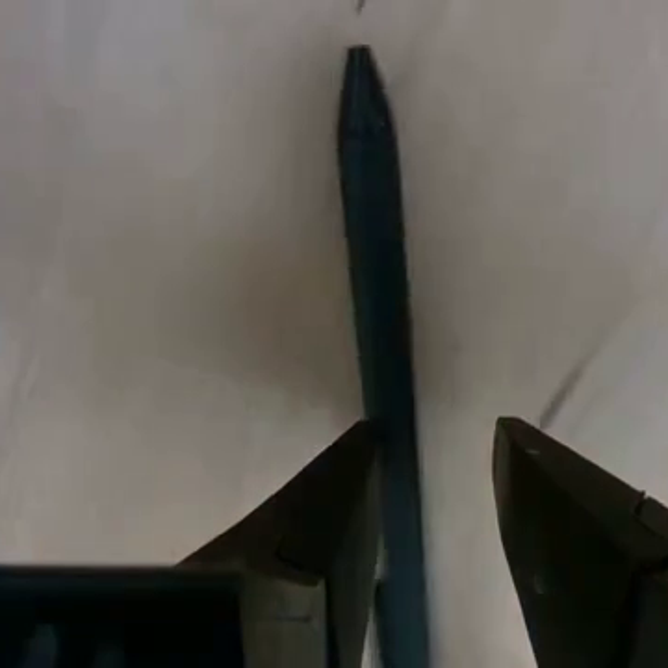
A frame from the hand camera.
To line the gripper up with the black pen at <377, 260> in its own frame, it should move 0.3 in left and 1.3 in up.
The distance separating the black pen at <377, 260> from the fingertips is 1.3 in.
